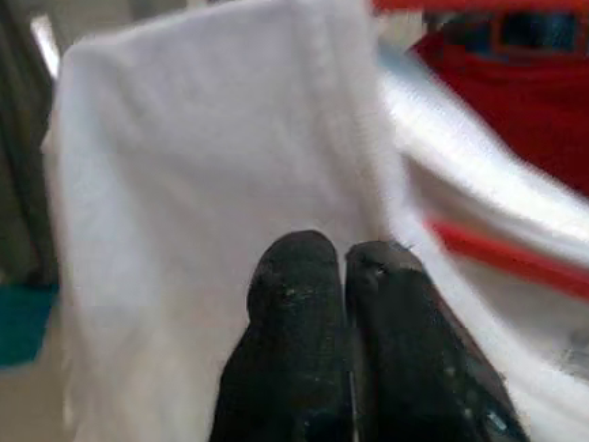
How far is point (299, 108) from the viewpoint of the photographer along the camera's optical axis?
13.5cm

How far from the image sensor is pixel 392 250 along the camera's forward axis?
3.36 inches

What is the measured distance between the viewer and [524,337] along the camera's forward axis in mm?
152

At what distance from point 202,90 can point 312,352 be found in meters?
0.089

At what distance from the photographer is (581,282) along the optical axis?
143mm

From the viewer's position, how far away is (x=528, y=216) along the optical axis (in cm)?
14.0

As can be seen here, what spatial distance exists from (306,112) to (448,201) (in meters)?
0.043

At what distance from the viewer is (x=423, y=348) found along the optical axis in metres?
0.065

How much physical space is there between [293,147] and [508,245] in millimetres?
63

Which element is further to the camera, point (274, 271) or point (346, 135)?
point (346, 135)

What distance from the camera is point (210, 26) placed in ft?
0.425

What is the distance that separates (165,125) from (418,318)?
0.108 m

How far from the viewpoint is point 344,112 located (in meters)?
0.134

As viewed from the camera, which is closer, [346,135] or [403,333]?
[403,333]

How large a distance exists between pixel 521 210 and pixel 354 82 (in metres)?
0.054

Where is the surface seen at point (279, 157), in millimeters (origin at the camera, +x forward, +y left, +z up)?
(142, 4, 16)

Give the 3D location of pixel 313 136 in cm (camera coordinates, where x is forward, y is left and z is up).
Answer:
(13.9, -0.5, 2.1)

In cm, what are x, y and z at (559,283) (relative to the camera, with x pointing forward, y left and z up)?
(14.6, -7.1, -1.7)

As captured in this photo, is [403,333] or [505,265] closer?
[403,333]

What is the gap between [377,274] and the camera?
0.258 ft

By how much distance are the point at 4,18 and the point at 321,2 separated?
47.65 inches
